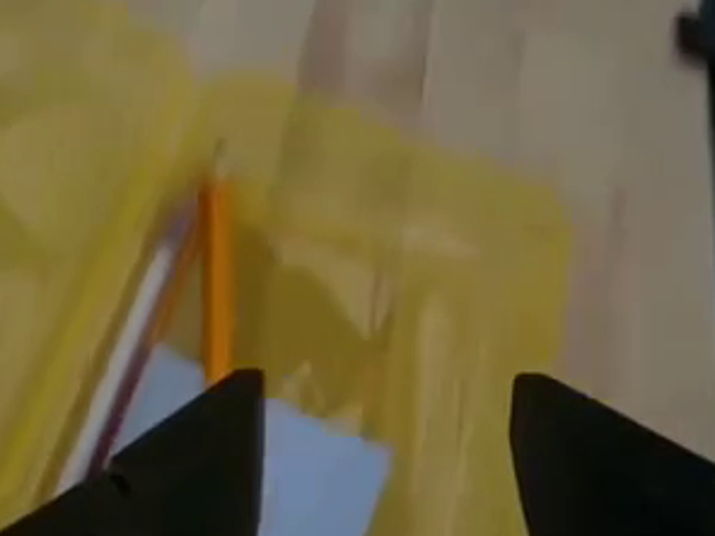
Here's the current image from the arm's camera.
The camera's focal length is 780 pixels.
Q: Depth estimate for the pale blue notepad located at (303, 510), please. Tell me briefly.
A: Estimated at 23.1 cm.
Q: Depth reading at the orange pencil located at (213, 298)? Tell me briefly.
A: About 24.2 cm from the camera.
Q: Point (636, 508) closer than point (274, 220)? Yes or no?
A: yes
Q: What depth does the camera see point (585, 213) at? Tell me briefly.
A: Maybe 32.7 cm.
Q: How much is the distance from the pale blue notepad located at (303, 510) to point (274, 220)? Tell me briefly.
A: I get 9.6 cm.
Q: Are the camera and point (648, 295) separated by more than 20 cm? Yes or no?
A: yes
